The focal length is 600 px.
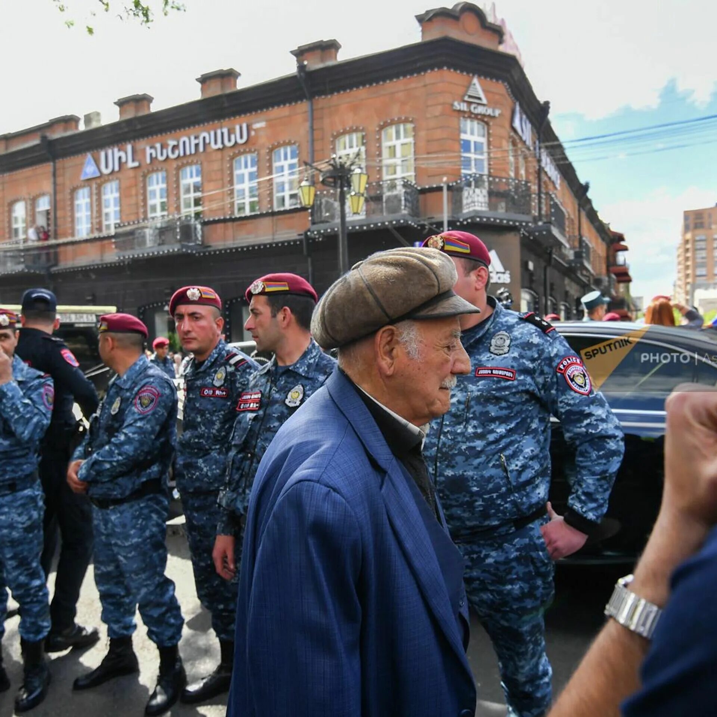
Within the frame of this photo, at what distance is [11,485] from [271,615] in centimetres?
264

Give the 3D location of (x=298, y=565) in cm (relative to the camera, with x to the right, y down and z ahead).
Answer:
(-11, 39, 112)

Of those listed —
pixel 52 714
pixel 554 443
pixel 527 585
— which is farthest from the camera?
pixel 554 443

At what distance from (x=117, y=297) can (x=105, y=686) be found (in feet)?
70.6

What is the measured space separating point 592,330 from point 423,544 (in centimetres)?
311

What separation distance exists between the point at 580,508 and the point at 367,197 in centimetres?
1669

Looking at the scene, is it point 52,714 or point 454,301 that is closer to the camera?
point 454,301

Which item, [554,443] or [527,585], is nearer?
[527,585]

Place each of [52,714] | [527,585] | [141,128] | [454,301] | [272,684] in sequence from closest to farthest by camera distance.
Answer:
[272,684] < [454,301] < [527,585] < [52,714] < [141,128]

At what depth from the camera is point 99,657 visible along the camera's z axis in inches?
142

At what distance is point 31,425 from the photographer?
3115mm

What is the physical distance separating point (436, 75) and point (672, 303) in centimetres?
1424

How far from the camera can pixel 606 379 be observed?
3.93 metres

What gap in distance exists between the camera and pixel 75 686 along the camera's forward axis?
321 centimetres

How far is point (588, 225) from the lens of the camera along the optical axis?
135 ft

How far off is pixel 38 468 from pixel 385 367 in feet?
9.98

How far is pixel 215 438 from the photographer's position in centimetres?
332

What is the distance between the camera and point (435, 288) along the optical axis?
1.47 meters

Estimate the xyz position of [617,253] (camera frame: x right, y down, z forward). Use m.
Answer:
(22.15, -9.01, 51.31)

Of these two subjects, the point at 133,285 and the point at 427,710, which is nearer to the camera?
the point at 427,710

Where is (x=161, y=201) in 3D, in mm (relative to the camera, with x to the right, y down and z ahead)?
(-7350, -5845, 22422)

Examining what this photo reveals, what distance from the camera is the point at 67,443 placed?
13.3 feet

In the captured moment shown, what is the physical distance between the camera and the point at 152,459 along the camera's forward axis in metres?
3.22
